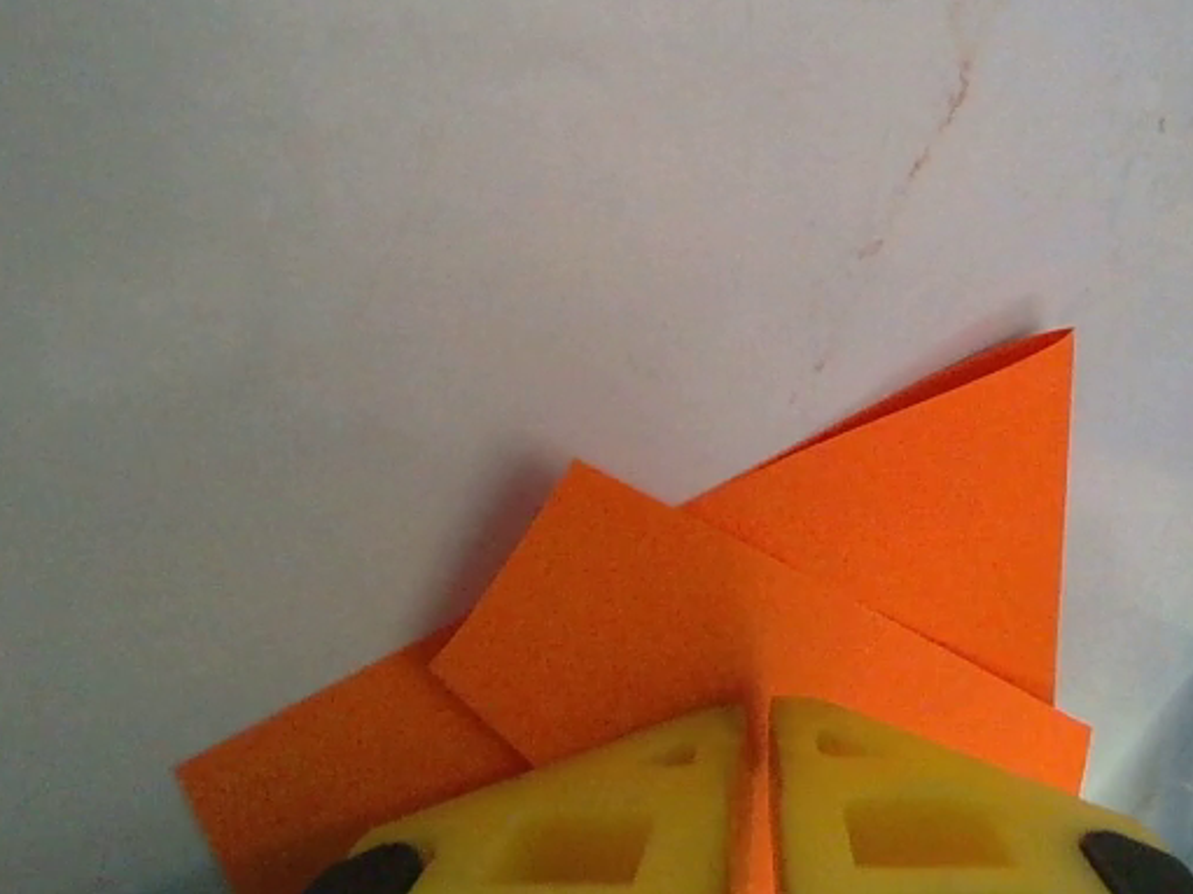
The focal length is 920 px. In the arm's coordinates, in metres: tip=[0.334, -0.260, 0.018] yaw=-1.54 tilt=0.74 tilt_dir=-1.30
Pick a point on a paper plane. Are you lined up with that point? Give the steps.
Paper plane: pixel (895, 521)
Going straight down, the gripper lands at: (742, 740)
Gap right in the picture ≈ 0.022 m
Gap up in the picture ≈ 0.019 m
Picture right, in the arm's axes = (cos(yaw), sin(yaw)) = (cos(-1.54), sin(-1.54)) = (0.031, -1.000)
Picture up, in the arm's axes = (-sin(yaw), cos(yaw)) = (1.000, 0.031)
Move = gap right × picture right + gap up × picture up = 0.022 × (0.031, -1.000) + 0.019 × (1.000, 0.031) = (0.020, -0.021) m
Target = tip + move = (0.334, -0.260) + (0.020, -0.021) = (0.354, -0.281) m
Length of the move = √(0.020² + (-0.021)²) = 0.029 m
Lined up (within 0.02 m)? 0.029 ≥ 0.02, so no
